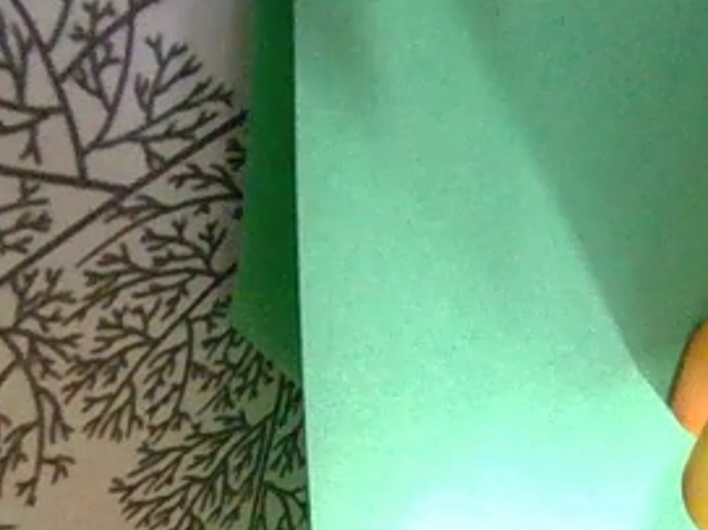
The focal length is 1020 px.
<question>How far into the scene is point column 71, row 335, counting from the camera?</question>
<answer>7.7 cm.</answer>
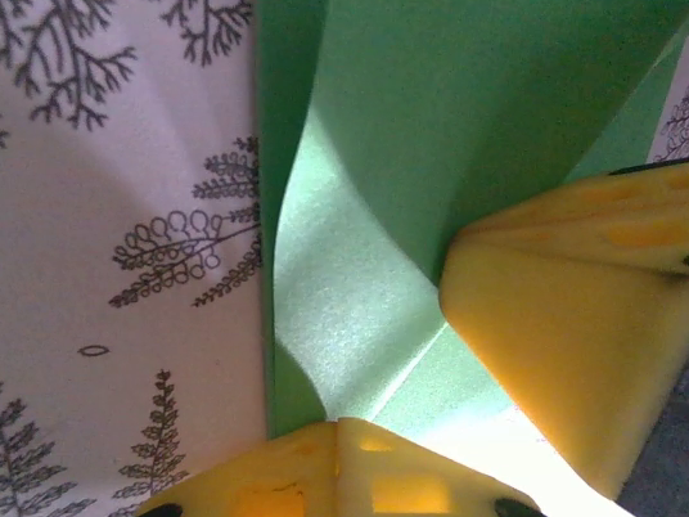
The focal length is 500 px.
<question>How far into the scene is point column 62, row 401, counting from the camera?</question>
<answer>6.0 cm.</answer>
